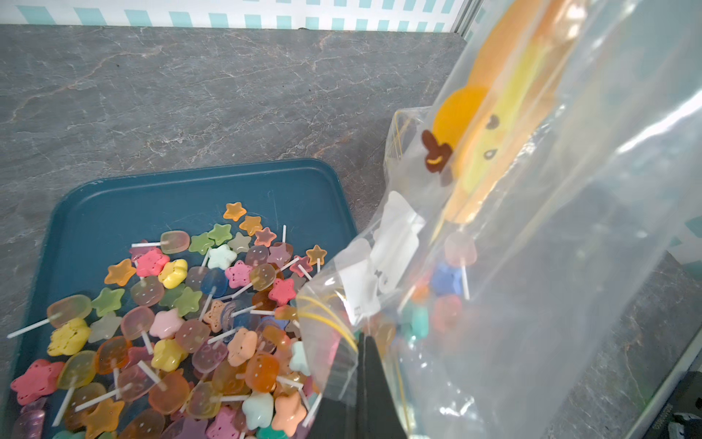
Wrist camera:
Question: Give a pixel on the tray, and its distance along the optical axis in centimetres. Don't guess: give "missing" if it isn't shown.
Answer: column 151, row 205, 24.9 cm

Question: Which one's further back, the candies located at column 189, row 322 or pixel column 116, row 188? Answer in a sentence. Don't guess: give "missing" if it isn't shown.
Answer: My answer is pixel column 116, row 188.

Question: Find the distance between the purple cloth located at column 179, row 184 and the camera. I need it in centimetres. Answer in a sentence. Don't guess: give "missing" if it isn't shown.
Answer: missing

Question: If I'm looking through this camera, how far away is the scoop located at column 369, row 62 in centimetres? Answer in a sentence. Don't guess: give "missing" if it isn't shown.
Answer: missing

